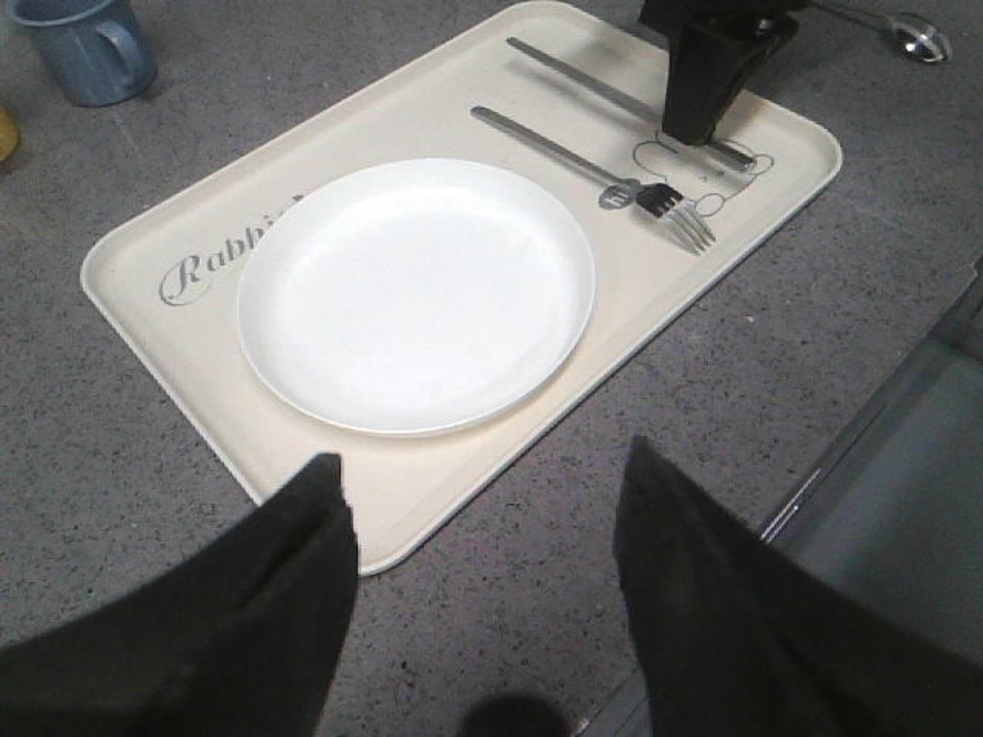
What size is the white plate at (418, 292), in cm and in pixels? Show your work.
Actual size ≈ 18.1 cm
Opposite edges: (238, 297), (592, 297)
Size in pixels = 592 - 238 = 354 px
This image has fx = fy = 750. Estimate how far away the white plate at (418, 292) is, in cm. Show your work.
Depth = focal length · actual size / size in pixels = 750 · 18.1 / 354 = 38.3 cm
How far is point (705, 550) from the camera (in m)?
0.088
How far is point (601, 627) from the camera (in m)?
0.295
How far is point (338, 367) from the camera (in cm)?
37.6
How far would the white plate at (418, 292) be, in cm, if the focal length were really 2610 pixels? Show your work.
Depth = focal length · actual size / size in pixels = 2610 · 18.1 / 354 = 133.4 cm
